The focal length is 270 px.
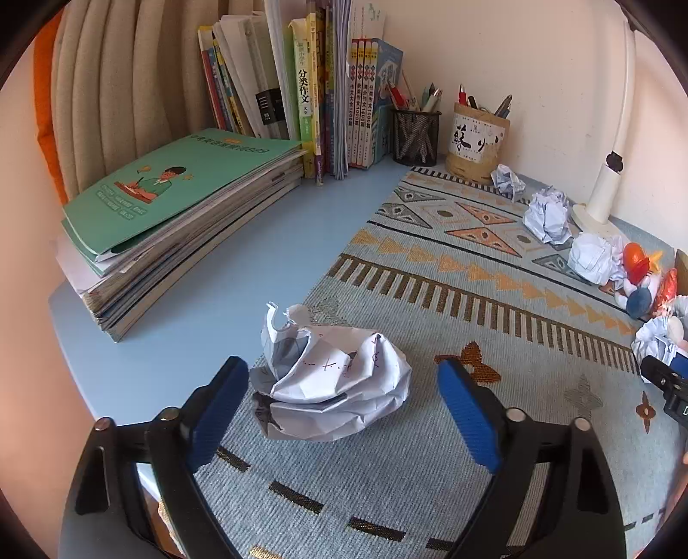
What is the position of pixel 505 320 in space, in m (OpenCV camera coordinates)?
(0.120, 0.024, 0.165)

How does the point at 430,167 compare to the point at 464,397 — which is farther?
the point at 430,167

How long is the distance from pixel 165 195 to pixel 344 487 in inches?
10.41

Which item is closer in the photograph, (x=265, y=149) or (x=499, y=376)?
(x=499, y=376)

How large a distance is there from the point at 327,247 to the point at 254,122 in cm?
24.9

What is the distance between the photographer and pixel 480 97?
0.322 metres

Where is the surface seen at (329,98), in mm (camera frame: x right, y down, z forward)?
(-14, -230, 263)

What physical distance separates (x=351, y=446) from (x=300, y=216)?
0.733 feet

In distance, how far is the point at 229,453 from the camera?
0.343 ft

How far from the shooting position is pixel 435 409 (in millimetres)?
124

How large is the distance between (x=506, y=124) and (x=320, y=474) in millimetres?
460

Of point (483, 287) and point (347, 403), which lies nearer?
point (347, 403)

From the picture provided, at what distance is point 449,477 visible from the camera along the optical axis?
96 millimetres

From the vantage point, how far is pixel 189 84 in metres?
0.295

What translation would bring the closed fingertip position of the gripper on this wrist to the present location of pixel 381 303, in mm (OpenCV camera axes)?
(27, -24, 48)

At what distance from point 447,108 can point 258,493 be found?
0.544 m

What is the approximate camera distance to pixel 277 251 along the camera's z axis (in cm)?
22.4

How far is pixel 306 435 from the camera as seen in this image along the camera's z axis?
9.9 centimetres

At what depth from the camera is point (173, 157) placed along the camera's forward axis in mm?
257

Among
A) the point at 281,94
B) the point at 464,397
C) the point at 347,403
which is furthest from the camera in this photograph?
the point at 281,94

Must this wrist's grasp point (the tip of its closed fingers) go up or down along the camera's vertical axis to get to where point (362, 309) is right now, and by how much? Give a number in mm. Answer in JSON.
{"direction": "up", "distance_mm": 20}

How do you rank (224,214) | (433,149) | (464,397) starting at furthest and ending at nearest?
(433,149) > (224,214) > (464,397)

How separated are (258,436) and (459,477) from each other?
0.102m

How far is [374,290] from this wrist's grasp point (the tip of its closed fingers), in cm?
6.9

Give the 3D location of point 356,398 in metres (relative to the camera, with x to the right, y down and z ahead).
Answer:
(0.006, 0.045, 0.101)

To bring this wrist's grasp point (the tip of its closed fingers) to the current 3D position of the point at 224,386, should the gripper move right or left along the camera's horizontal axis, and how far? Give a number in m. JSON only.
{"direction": "left", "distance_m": 0.041}

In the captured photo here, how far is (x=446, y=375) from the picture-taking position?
99 millimetres
